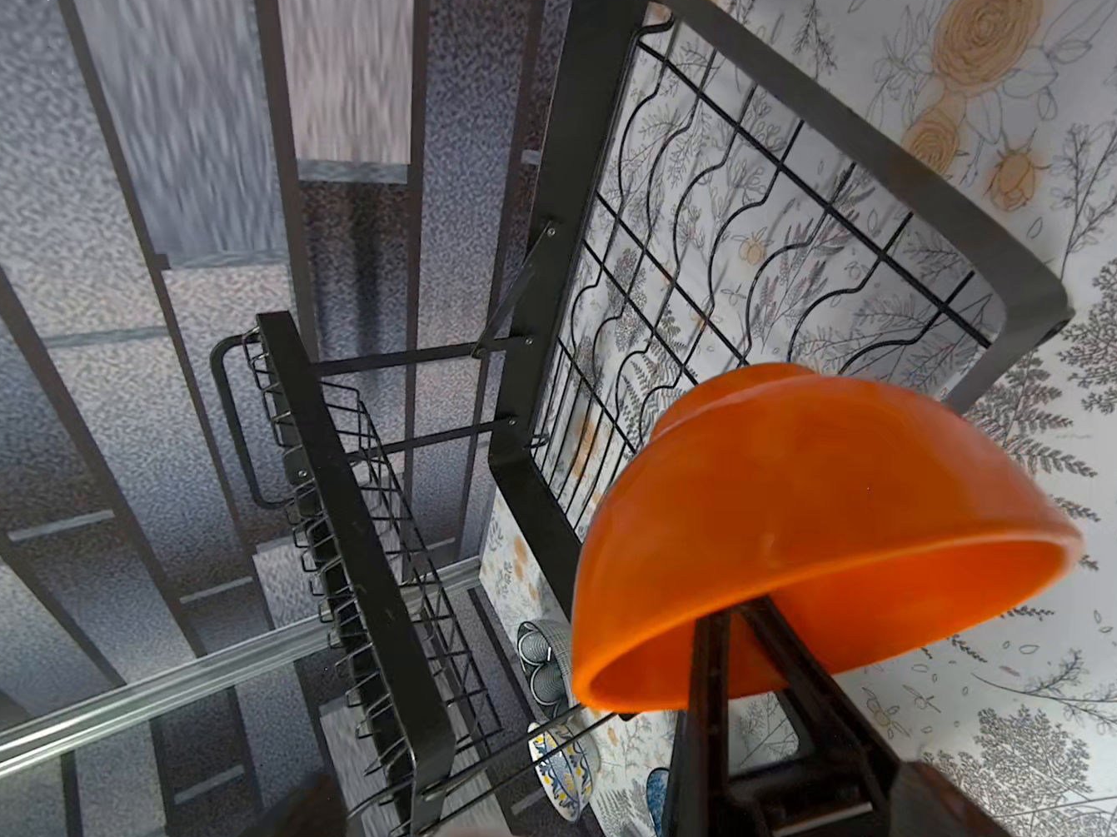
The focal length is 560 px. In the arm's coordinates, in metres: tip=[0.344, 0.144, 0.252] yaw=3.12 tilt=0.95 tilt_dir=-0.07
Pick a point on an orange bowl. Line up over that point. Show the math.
Orange bowl: at (820, 492)
Going straight down, the gripper lands at: (1116, 461)
Error right in the image ≈ 0.001 m
Error up in the image ≈ 0.041 m (measured in the arm's xy plane; from this camera angle, the point appears below the landing spot)
Image right, in the arm's axes = (cos(yaw), sin(yaw)) = (cos(3.12), sin(3.12)) = (-1.000, 0.022)
Image up, in the arm's axes = (-sin(yaw), cos(yaw)) = (-0.022, -1.000)
Move = error right * image right + error up * image up = 0.001 * (-1.000, 0.022) + 0.041 * (-0.022, -1.000) = (-0.002, -0.041) m
Goal = tip + move = (0.344, 0.144) + (-0.002, -0.041) = (0.342, 0.103) m
Distance to move = sqrt((-0.002)^2 + (-0.041)^2) = 0.041 m
Lined up before moving (within 0.02 m)? 0.041 >= 0.02, so no
